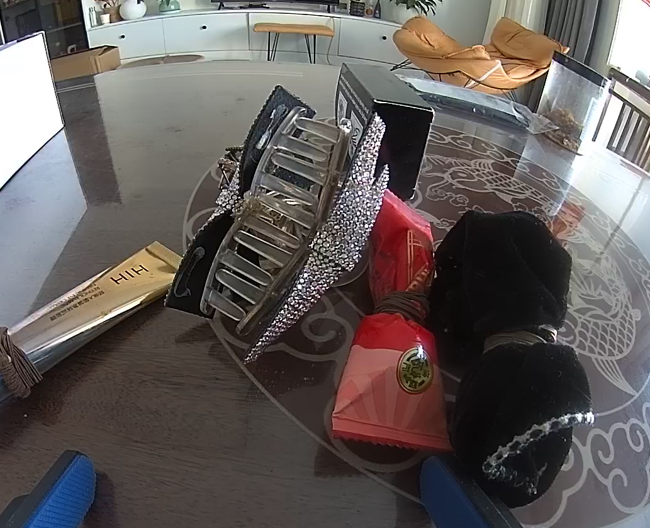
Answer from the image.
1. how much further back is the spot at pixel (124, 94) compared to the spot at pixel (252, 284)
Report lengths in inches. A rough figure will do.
9
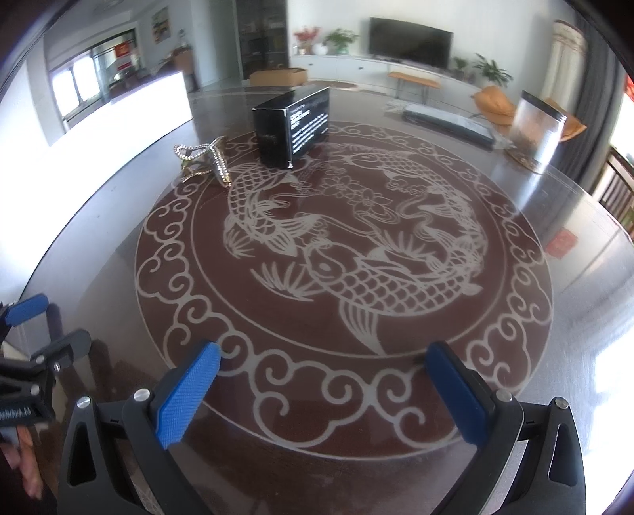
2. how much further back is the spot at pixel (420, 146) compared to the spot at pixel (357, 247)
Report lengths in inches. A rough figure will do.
4
